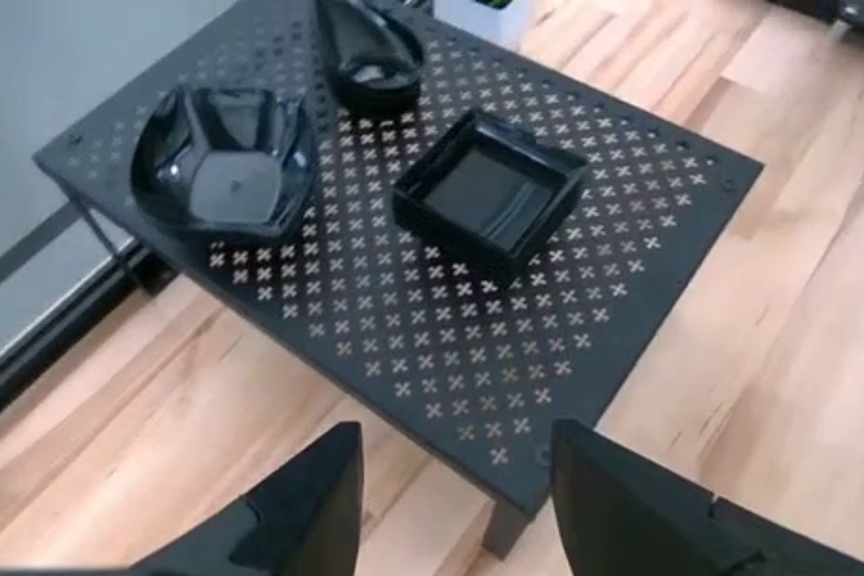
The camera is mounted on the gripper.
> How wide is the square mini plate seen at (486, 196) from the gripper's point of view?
6.6cm
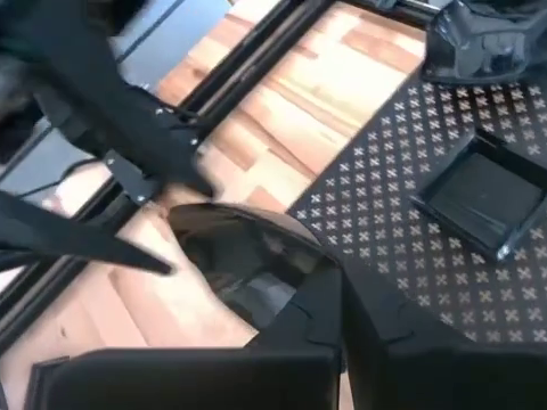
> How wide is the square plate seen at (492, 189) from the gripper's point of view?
6.0cm
